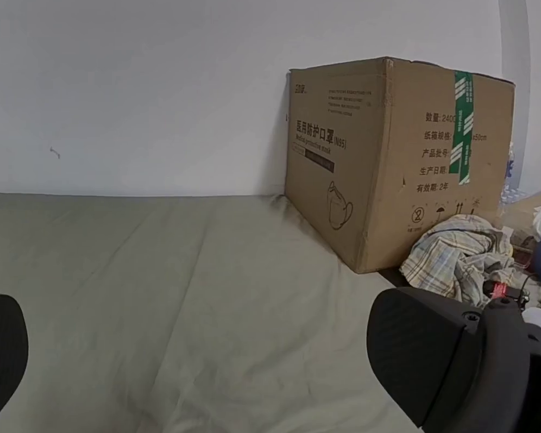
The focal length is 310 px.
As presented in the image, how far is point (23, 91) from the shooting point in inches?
31.97

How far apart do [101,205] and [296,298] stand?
74.1cm

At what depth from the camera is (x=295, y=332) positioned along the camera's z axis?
21.46 inches

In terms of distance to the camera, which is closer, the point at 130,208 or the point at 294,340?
the point at 294,340

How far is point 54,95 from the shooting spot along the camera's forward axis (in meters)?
0.859

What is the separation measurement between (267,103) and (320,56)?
28.1 cm

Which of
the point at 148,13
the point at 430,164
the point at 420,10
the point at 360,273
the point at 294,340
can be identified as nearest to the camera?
the point at 294,340

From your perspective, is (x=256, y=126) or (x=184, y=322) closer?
(x=184, y=322)

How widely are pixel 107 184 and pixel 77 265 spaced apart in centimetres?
51.8

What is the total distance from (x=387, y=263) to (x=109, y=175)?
96.6cm

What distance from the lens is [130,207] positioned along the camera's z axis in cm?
98.4

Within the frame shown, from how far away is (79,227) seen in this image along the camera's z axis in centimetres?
78.8

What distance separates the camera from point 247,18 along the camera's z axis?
3.092ft

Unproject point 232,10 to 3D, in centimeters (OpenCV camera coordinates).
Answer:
(-10.9, -72.1, 91.6)

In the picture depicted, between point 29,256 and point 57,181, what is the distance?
1.674 ft

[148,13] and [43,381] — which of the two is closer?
[43,381]

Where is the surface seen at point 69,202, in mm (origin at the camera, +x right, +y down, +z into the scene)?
(-709, -19, 944)

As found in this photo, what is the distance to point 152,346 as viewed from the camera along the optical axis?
0.464 metres

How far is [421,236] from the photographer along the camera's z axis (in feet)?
2.397

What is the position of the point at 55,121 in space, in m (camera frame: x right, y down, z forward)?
(-0.782, -0.320, 0.897)

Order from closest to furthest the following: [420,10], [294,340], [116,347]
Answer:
[116,347] < [294,340] < [420,10]

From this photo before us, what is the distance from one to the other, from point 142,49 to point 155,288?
2.644ft

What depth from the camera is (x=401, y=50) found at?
3.703ft
